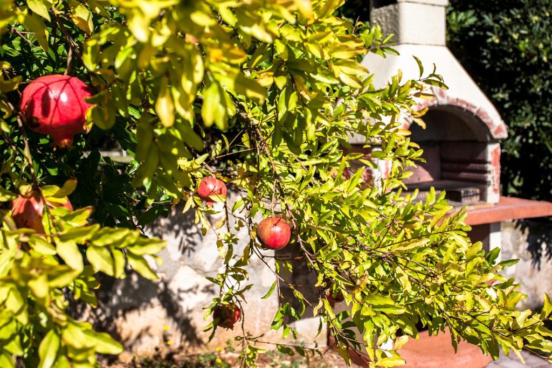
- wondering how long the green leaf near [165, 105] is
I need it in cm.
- 5.5cm.
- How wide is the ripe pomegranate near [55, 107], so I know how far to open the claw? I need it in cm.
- 8.8cm.
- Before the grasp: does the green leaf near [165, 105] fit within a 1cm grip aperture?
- No.
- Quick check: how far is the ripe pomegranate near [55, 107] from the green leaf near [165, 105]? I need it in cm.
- 17.1cm.
